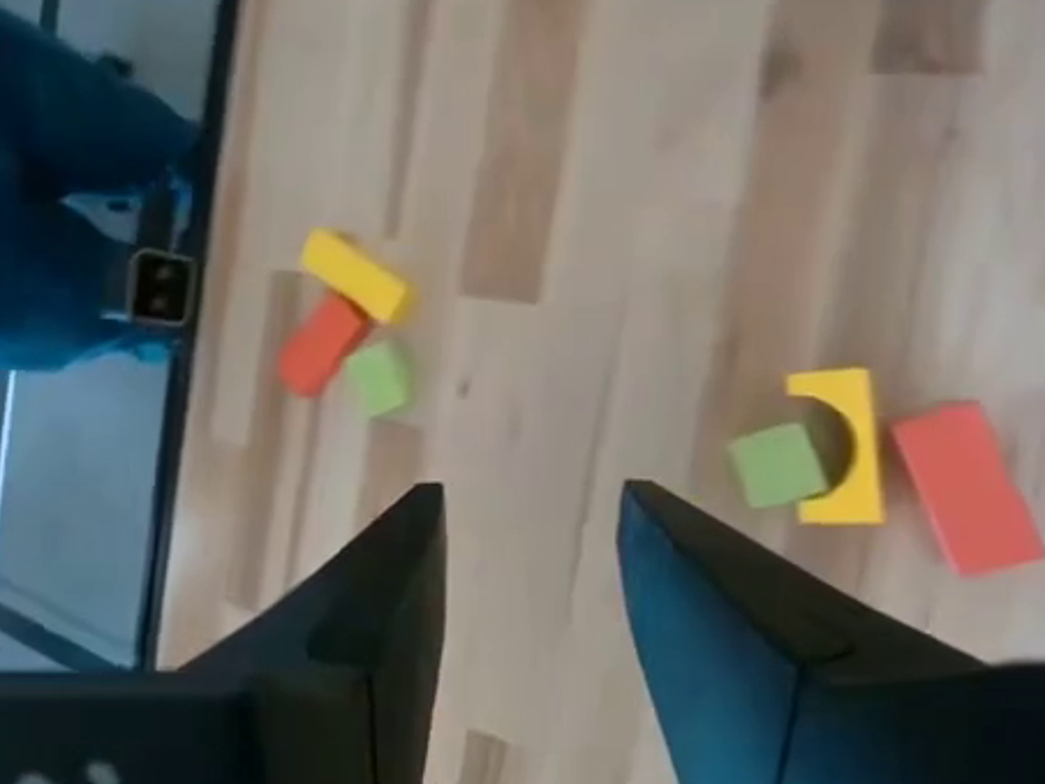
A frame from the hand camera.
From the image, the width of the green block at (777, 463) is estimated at 1.2 inches.
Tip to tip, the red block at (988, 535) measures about 2.4 inches.
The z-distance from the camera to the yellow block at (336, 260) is 16.7 inches.
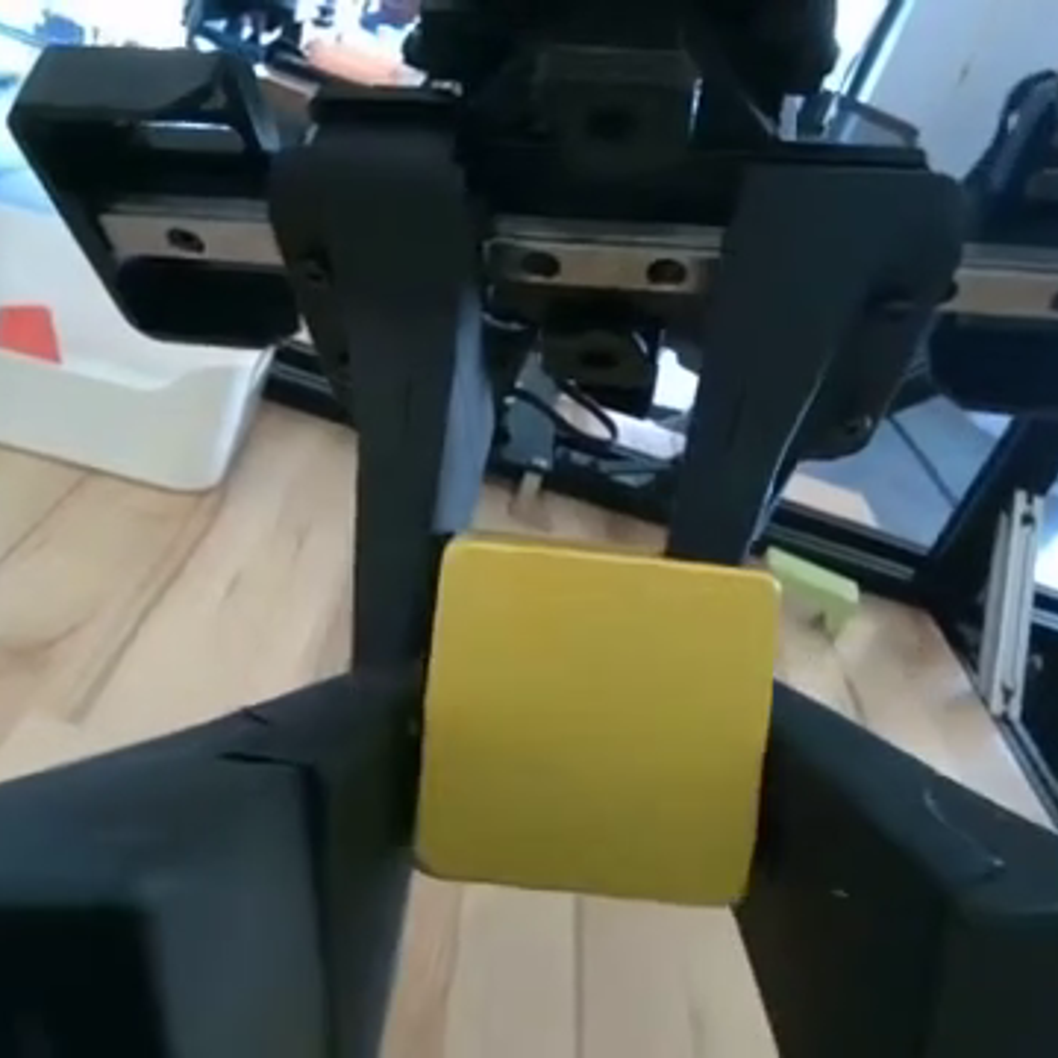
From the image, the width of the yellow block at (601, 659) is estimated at 1.2 inches.
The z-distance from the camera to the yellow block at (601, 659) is 3.4 inches.
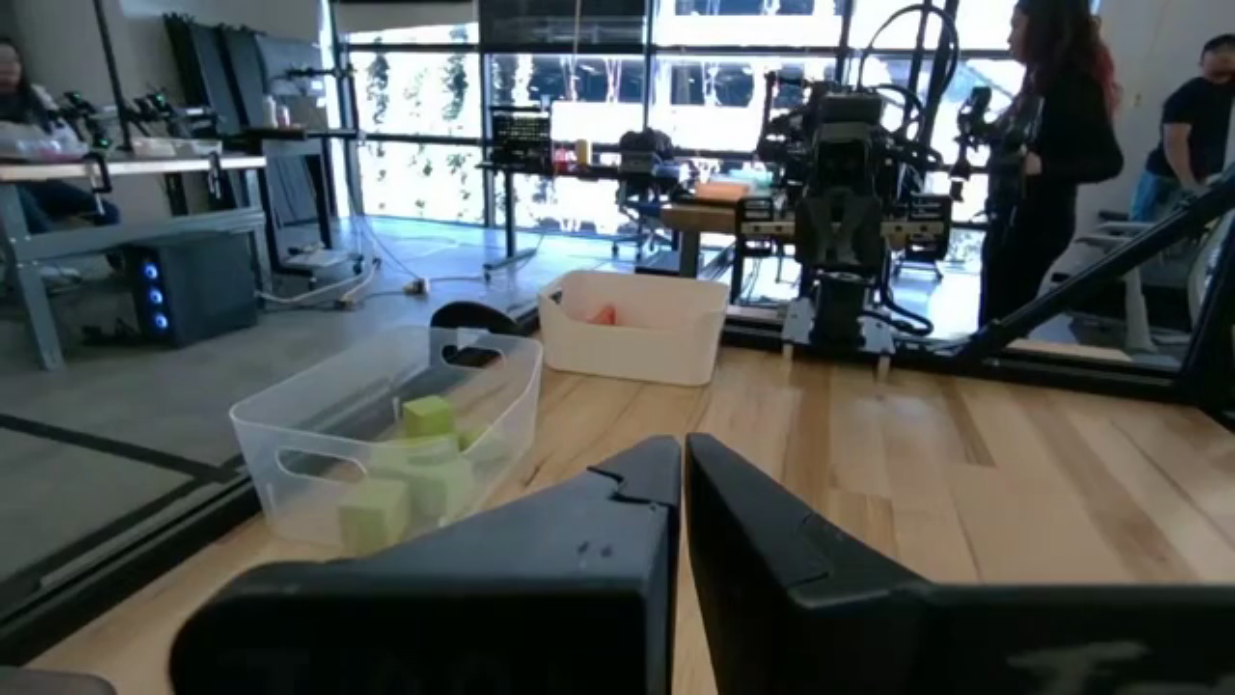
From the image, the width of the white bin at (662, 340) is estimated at 7.2 inches.
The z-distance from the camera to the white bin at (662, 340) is 24.5 inches.
